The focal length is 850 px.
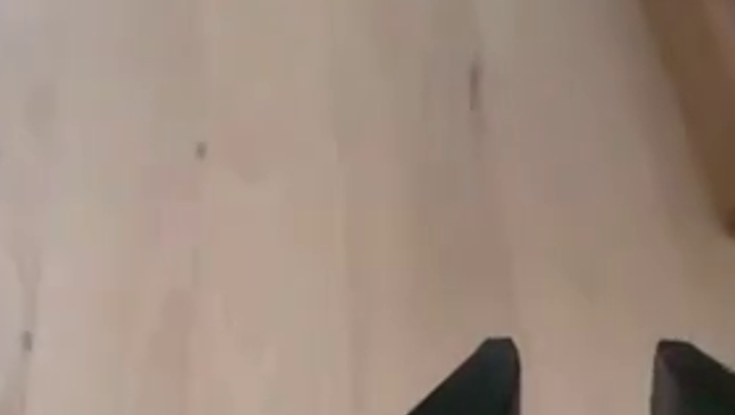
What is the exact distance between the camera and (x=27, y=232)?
0.29 m

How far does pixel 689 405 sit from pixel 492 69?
0.20m

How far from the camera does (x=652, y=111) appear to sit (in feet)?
0.84

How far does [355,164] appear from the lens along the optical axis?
27.2cm

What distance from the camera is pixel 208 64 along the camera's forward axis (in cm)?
30.4

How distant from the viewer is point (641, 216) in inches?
9.54

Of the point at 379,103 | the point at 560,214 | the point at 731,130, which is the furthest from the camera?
the point at 379,103

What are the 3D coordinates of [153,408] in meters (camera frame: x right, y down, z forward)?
(-0.058, 0.057, 0.248)

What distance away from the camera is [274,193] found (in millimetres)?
274

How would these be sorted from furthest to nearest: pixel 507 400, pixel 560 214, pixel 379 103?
pixel 379 103 → pixel 560 214 → pixel 507 400

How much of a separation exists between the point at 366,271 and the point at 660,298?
0.09 metres

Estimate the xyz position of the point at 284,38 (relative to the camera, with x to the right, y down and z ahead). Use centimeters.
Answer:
(-2.6, -5.7, 30.2)

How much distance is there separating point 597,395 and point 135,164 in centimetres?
16.5

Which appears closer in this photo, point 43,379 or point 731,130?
point 731,130

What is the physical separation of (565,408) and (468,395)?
145 millimetres

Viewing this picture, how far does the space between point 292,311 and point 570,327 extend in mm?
81

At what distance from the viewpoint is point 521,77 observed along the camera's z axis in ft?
0.90

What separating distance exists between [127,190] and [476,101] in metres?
0.12

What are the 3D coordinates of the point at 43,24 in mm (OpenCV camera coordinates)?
(-113, -64, 329)

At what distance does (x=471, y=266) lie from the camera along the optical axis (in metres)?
0.25

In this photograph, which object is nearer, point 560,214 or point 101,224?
point 560,214

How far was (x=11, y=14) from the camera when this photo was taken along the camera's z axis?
335mm
